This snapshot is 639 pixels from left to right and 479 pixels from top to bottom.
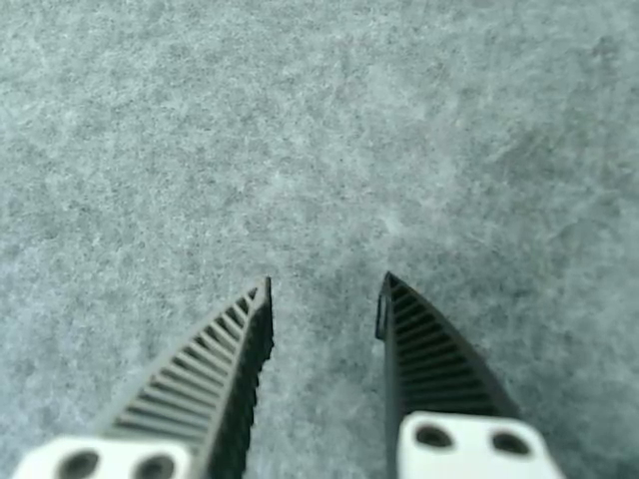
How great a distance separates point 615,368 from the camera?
0.392 feet

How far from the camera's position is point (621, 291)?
0.402 ft

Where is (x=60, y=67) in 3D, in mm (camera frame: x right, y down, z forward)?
(-93, -62, 170)

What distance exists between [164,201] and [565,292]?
122 millimetres

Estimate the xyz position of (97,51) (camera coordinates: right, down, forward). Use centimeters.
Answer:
(-7.8, -6.7, 16.7)

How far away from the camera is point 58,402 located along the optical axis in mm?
140

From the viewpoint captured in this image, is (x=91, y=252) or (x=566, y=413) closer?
(x=566, y=413)

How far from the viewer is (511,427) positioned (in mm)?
73

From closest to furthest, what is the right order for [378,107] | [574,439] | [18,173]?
[574,439]
[378,107]
[18,173]

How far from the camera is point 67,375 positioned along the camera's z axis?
5.57 inches

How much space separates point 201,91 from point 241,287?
69mm

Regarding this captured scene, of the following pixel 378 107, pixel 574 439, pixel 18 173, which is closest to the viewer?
pixel 574 439

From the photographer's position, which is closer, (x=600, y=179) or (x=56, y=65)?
(x=600, y=179)

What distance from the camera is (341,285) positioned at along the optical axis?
5.16 inches

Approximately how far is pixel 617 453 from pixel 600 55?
111 mm

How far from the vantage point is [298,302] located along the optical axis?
0.433 ft

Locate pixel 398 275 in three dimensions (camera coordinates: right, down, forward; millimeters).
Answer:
(26, 12, 130)

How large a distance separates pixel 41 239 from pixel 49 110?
48 mm

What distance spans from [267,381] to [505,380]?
64 mm

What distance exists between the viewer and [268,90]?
149 mm

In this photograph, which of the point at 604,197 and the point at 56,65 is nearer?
the point at 604,197

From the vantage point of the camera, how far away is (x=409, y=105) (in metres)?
0.14

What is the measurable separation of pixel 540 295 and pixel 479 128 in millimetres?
51
